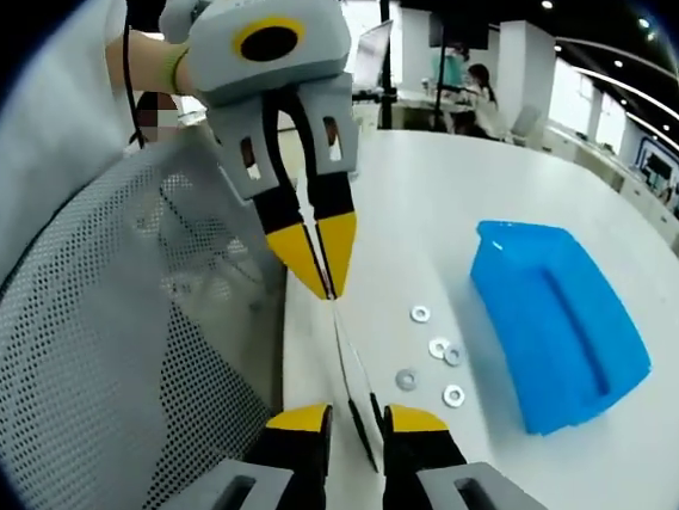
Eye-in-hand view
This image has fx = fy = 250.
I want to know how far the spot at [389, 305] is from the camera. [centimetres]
about 19.1 centimetres
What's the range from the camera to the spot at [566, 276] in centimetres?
about 17.4 centimetres
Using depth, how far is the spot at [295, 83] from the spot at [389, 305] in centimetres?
about 16.6 centimetres
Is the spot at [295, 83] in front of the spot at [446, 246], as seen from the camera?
yes
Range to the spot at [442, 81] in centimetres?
about 136.8 centimetres
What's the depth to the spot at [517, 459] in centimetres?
about 8.6 centimetres
